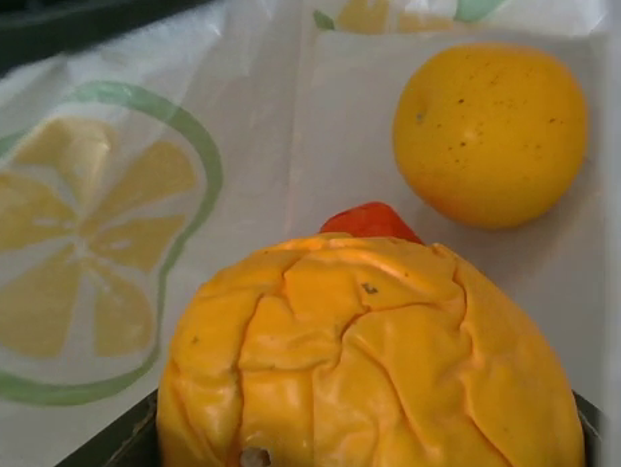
The distance from the camera to the spot at pixel 562,129 is 17.5 cm.
The distance between the camera and the spot at pixel 439,95 comes out to 19.1 cm.
The distance from the camera to the spot at pixel 294,298 is 8.0 cm.
Along the camera's viewing axis, the spot at pixel 431,330 is 7.5 cm out.
